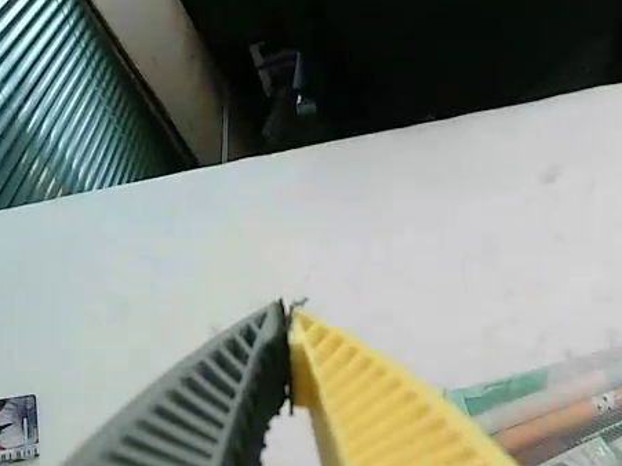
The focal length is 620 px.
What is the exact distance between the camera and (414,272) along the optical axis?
1.441ft

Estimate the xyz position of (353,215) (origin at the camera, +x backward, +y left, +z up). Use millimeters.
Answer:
(-493, -34, 14)

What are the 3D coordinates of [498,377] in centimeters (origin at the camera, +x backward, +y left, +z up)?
(-36.9, -11.0, -8.4)

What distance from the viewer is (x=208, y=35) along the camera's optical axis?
1.53 m

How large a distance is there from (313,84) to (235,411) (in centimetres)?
75.3

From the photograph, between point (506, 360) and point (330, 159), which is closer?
point (506, 360)

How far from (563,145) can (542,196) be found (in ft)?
0.20

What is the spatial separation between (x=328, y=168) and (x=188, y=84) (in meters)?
0.92

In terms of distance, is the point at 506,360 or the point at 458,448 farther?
the point at 506,360

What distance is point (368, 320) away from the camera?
420 millimetres

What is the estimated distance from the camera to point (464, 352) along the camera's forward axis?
385mm

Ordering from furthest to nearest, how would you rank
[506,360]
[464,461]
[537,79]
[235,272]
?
[537,79] → [235,272] → [506,360] → [464,461]

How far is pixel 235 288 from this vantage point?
0.47m

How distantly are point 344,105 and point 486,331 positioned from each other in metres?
0.50

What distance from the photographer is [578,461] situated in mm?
325

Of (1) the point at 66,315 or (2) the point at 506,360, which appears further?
(1) the point at 66,315

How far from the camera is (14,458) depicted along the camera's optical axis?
1.356 ft

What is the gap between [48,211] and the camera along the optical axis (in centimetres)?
59.4

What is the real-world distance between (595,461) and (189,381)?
11.34 inches

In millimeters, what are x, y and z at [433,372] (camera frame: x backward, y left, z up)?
(-381, -74, -84)

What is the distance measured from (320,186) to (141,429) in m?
0.44

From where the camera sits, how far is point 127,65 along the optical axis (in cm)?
112.0

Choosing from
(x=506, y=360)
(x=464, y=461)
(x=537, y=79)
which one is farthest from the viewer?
(x=537, y=79)
